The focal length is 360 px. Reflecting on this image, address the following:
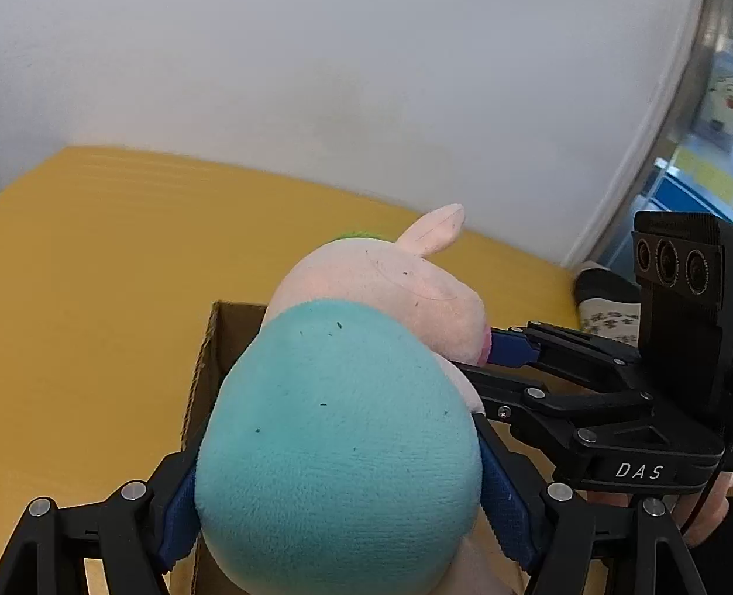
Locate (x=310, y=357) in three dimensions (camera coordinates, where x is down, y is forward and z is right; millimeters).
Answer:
(15, 87, -14)

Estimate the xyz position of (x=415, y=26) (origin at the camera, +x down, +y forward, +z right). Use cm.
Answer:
(-51.9, 54.0, 10.1)

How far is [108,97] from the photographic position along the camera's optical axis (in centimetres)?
51.5

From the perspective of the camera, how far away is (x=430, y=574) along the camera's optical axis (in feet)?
0.231

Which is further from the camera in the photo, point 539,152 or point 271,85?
point 539,152

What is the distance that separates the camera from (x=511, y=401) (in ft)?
0.355

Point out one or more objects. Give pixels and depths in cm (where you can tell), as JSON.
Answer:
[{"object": "plush pig", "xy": [345, 432], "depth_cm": 7.6}, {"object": "yellow table", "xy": [58, 339], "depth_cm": 24.0}, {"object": "open cardboard box", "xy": [210, 380]}]

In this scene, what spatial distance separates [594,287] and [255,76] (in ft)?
2.800

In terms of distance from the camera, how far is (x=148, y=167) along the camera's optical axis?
0.551m

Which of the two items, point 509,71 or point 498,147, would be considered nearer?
point 509,71

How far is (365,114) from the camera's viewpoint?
2.133 ft

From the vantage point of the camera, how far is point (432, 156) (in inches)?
28.42

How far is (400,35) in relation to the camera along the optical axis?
551 millimetres

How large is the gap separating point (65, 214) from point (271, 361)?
50.9 centimetres

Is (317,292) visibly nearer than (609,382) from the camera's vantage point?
Yes

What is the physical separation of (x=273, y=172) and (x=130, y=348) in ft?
1.736

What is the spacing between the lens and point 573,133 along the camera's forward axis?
2.294 feet

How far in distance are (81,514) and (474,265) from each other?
0.695 meters
